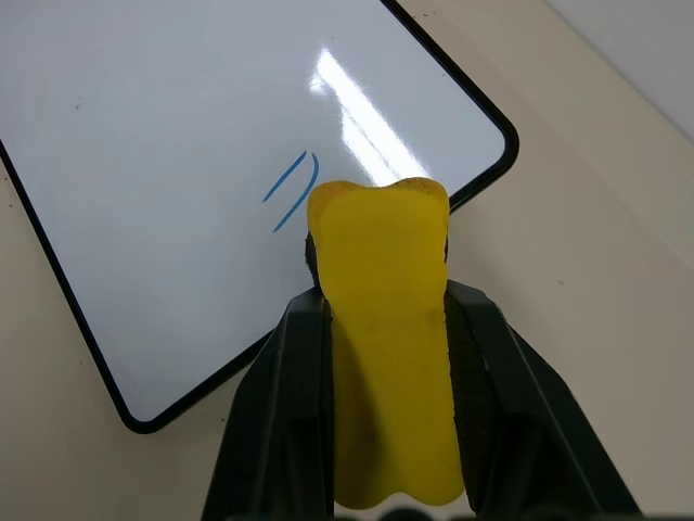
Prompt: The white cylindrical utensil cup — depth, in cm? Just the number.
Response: no white cylindrical utensil cup in this image

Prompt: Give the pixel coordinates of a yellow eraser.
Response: <386, 327>

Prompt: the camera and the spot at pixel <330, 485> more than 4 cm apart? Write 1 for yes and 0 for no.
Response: 1

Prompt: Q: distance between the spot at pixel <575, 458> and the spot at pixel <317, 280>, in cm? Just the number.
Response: 5.8

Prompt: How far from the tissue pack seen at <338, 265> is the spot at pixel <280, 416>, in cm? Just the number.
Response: no tissue pack visible

